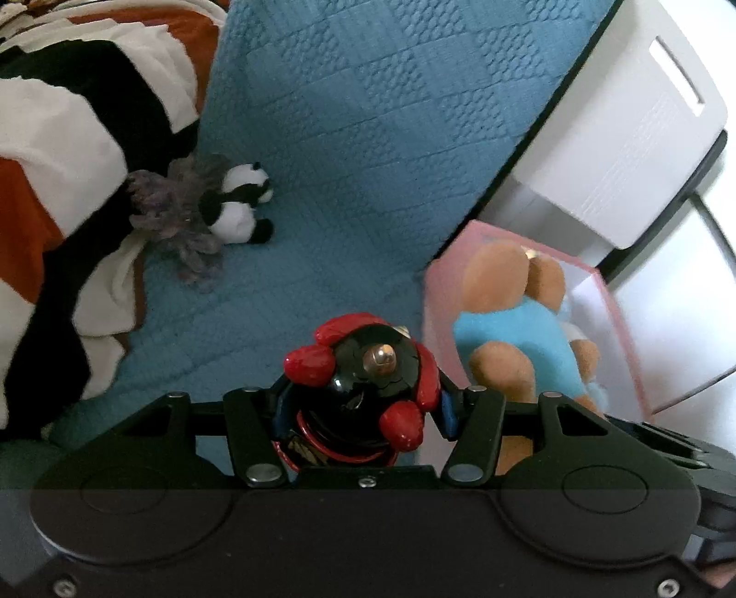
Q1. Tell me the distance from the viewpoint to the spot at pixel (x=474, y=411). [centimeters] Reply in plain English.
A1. Close to 9.0 cm.

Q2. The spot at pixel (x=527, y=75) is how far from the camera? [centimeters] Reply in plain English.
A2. That's 27.7 cm.

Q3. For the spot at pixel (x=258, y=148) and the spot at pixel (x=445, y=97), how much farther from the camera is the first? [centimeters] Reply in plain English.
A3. 6.2 cm behind.

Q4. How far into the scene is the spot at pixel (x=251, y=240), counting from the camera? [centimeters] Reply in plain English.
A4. It's 40.8 cm away.

